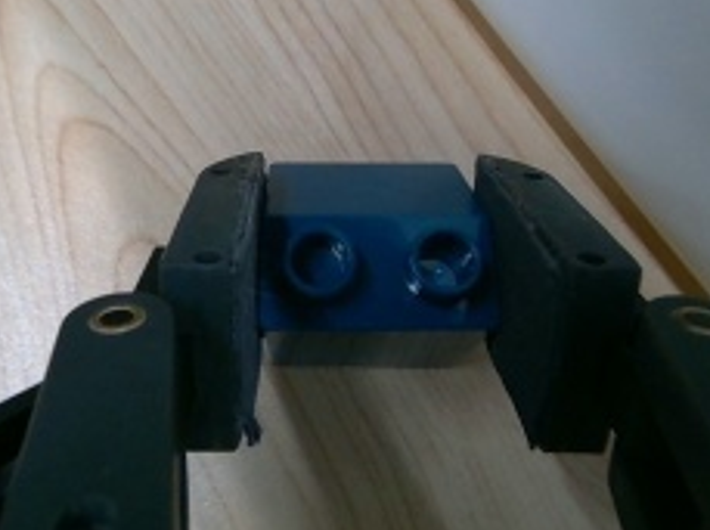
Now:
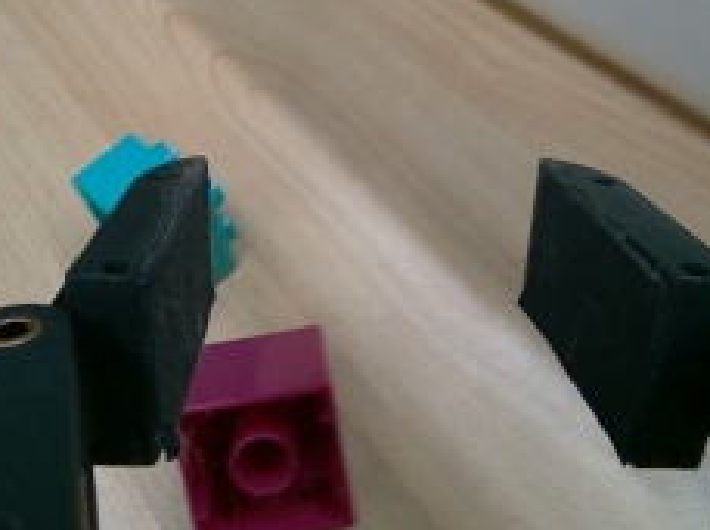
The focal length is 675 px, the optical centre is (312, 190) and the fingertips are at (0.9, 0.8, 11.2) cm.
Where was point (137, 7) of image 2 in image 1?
[20, 93]
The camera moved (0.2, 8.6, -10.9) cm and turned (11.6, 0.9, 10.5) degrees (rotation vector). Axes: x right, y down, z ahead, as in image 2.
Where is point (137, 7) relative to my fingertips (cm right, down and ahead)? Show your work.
In image 1: (20, 93)
Lens distortion: small
Without the rotation = (20, 93) rotated by (-11.6, -0.9, -10.5) degrees = (7, 286)
Disparity in y = 286 - 7 = 279 px
Pixels from centre = 286 - 190 = 96 px
Depth = (focal length · move down - pixels from centre · move ahead) / disparity = (675 · 8.6 - 96 · (-10.9)) / 279 = (5805 - (-1046.4)) / 279 = 6851.4 / 279 = 24.6 cm
Right of the camera = (x - centre x) · depth / focal length = (137 - 312) · 24.6 / 675 = -6.4 cm
Down from the camera = (y - centre y) · depth / focal length = (7 - 190) · 24.6 / 675 = -6.7 cm
From the fingertips = (right, down, depth) - fingertips = (-6.4, -6.7, 24.6) - (0.9, 0.8, 11.2) = (-7.3, -7.5, 13.4) cm
Between the fingers? no
